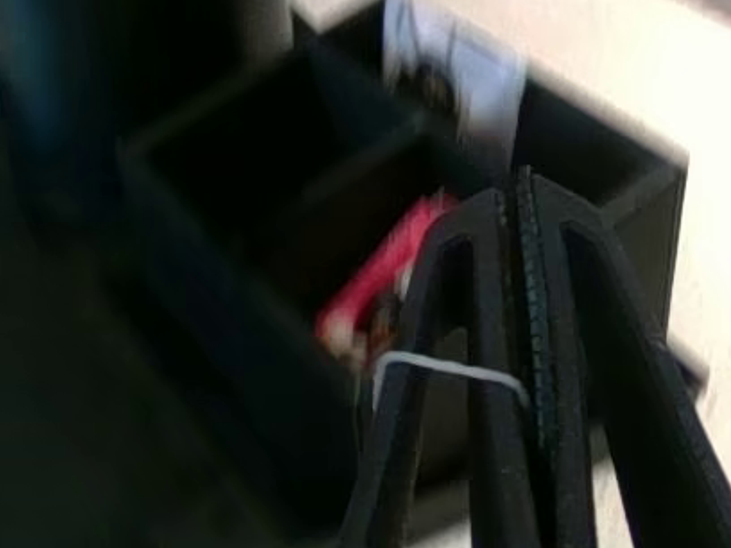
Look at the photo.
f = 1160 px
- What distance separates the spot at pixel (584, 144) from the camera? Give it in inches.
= 14.3
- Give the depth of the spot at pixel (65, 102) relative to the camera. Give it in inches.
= 18.2
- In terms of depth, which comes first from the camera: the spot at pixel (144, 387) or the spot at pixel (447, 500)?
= spot at pixel (447, 500)
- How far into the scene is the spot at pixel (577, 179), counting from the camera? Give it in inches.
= 14.5
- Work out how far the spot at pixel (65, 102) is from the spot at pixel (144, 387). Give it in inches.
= 5.1
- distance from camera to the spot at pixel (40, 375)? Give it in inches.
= 16.3
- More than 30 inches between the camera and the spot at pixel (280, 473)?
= nope
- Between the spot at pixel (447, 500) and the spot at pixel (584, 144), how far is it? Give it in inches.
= 4.7
